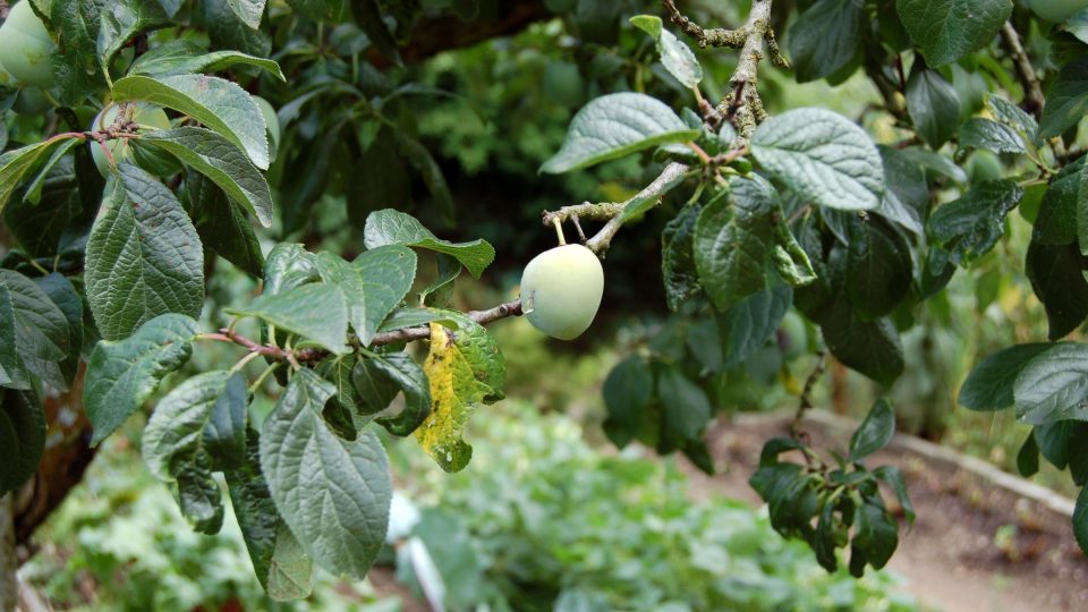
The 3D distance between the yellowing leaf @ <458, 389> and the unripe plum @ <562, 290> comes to 6 centimeters.
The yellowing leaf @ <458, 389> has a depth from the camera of 57 centimeters.
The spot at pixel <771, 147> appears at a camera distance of 53 centimeters.
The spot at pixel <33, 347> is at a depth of 63 centimeters.
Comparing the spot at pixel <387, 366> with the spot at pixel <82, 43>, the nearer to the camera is the spot at pixel <387, 366>.
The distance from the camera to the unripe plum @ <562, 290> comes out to 57 centimeters.
